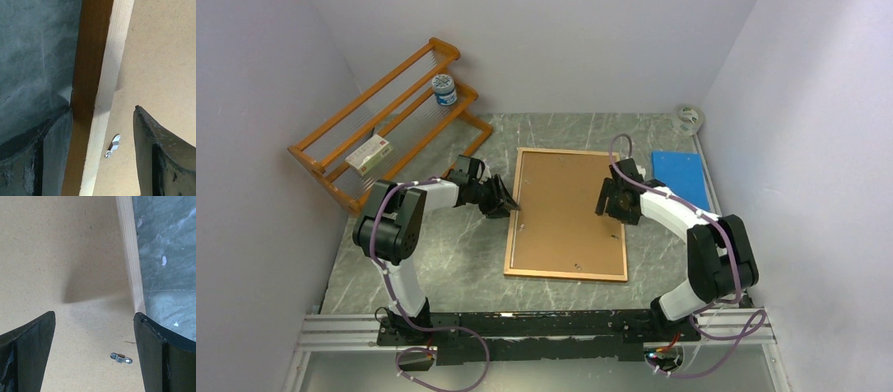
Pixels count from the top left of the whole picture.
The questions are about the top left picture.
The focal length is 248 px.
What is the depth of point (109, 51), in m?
0.13
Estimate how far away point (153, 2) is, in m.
0.14
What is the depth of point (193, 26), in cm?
19.9
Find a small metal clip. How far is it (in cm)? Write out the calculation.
Location: (113, 145)
Endpoints: (108, 157), (120, 134)
Size in the image = sqrt((120 - 108)**2 + (157 - 134)**2) = 26 px
Physical size ~ 2.1 cm
Depth = focal length * physical size / size in the image = 248 * 2.1 / 26 = 20.0 cm
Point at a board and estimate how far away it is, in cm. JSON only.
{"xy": [189, 27], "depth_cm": 19.3}
